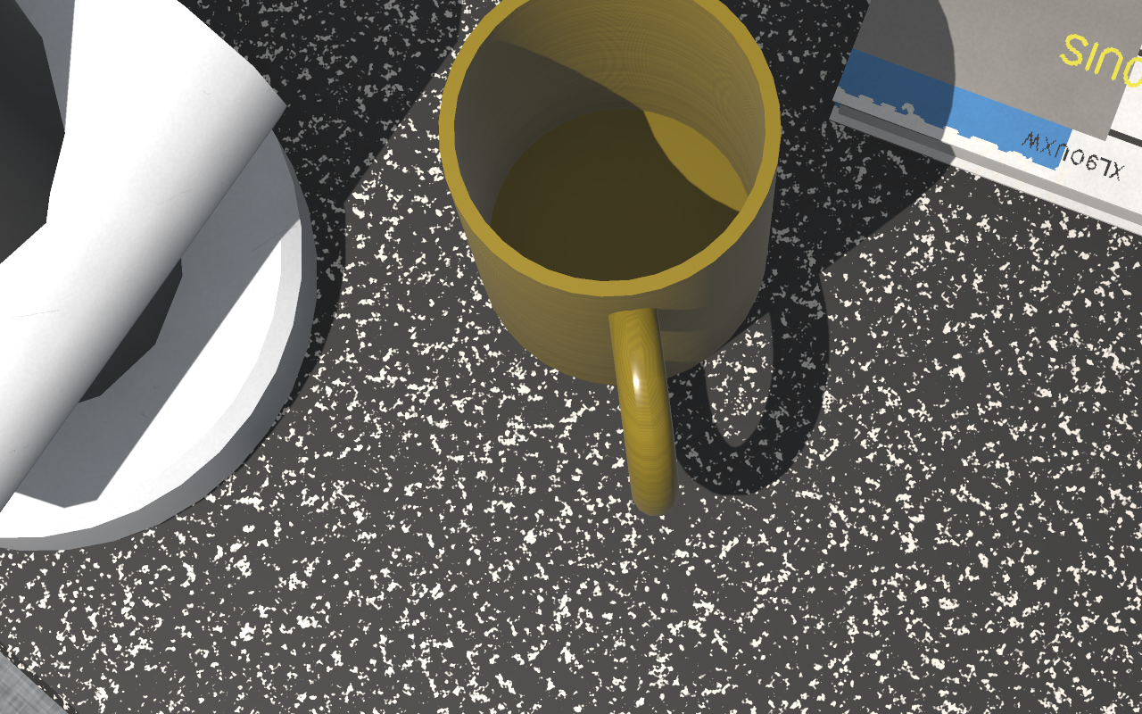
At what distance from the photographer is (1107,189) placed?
686mm

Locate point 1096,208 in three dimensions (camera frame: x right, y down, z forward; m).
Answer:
(0.119, -0.034, 0.703)

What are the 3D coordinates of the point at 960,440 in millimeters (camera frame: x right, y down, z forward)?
(87, 19, 697)

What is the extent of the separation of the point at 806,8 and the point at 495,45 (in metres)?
0.12

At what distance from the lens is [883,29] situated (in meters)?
0.69

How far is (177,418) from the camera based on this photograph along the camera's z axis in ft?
2.20

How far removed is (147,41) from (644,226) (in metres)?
0.17

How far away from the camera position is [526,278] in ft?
1.96

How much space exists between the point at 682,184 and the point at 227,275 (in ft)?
0.35

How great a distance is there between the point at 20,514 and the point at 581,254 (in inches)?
5.44

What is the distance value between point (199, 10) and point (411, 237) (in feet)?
0.24

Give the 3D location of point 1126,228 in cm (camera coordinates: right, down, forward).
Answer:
(12.6, -2.9, 70.2)

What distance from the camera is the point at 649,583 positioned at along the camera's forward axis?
27.34 inches

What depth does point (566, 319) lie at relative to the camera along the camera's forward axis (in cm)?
62.8

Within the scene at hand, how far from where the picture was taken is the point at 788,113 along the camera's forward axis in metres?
0.71

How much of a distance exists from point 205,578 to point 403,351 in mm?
68

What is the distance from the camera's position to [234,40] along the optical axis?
719mm

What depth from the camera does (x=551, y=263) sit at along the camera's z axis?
2.307 ft
